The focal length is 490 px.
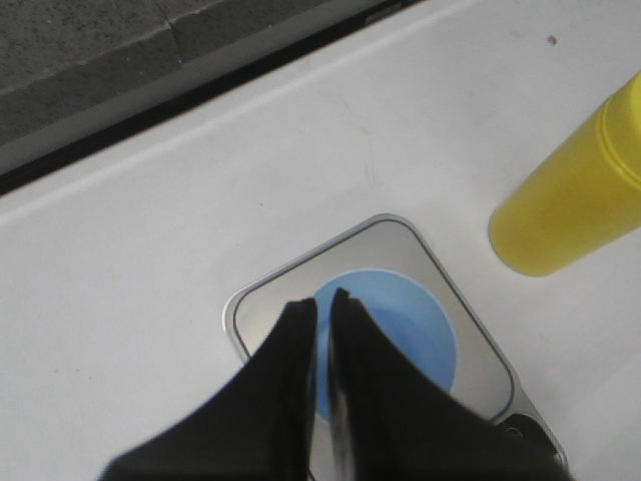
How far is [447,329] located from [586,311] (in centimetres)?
18.6

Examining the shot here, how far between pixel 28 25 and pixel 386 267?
260mm

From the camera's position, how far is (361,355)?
0.089 metres

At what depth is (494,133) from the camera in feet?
1.320

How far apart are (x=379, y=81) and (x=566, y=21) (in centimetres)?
18.9

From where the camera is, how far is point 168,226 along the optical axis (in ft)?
1.164

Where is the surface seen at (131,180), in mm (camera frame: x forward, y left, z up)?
(366, 141, 28)

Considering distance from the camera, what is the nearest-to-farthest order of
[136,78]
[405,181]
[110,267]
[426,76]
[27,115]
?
[27,115] < [136,78] < [110,267] < [405,181] < [426,76]

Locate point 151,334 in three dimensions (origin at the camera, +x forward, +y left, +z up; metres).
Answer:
(0.327, 0.112, -0.077)

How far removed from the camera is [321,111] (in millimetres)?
399

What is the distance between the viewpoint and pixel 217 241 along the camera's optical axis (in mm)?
353

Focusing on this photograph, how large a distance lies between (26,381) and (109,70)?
0.201 meters

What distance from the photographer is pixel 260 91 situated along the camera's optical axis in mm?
402

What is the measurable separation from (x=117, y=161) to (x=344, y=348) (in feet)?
1.064

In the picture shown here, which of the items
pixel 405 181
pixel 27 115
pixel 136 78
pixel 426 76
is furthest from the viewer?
pixel 426 76

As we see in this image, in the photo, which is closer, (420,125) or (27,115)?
(27,115)

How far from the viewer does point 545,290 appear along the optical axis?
1.167 ft

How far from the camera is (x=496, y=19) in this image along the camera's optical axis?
1.463 feet

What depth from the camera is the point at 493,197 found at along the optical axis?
380 millimetres

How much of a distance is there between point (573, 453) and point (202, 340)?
0.822ft

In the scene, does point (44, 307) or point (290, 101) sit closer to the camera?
point (44, 307)

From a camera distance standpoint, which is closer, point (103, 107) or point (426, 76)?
point (103, 107)

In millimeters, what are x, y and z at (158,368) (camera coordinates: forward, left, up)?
(320, 105, -97)
